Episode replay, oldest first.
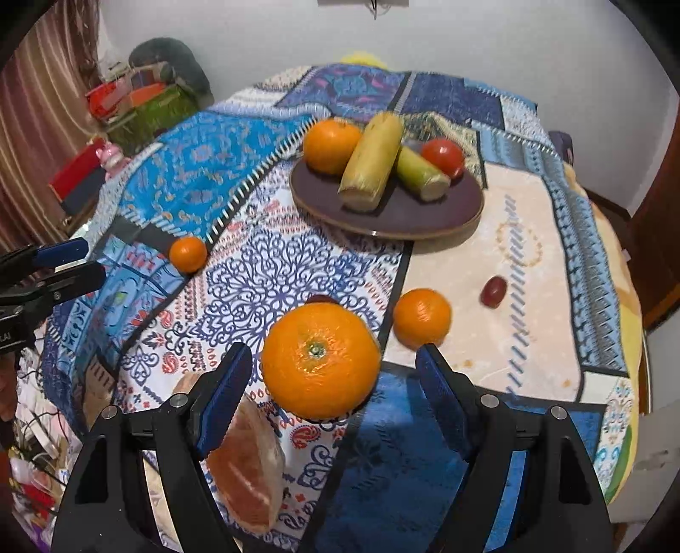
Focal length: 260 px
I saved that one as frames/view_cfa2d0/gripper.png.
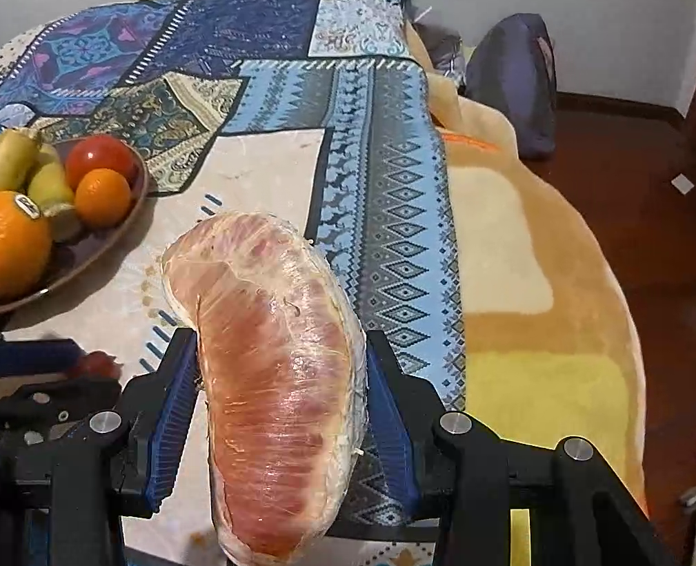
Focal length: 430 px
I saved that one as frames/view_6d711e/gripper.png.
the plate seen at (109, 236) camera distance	226 millimetres.
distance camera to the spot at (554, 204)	298 millimetres.
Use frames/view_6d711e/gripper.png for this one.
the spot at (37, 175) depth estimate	232 millimetres.
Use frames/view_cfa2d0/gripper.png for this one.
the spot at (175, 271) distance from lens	208 millimetres.
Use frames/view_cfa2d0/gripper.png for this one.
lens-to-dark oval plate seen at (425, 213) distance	221 millimetres.
